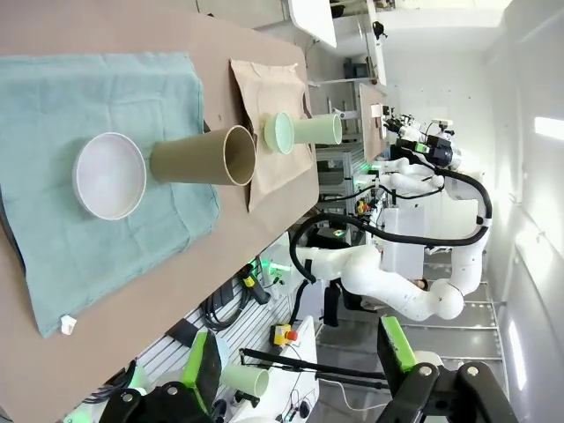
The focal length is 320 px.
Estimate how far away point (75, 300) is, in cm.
38.7
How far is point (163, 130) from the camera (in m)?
0.543
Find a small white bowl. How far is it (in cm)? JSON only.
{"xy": [110, 172], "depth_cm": 42.3}
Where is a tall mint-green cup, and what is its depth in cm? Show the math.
Position in the image: (320, 129)
Endpoints: (294, 129), (341, 129)
Span in pixels = 341 - 294 = 47 px
True span ≈ 13.5 cm
Depth = focal length * true span / span in pixels = 320 * 13.5 / 47 = 91.9 cm
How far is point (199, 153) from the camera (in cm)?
45.9
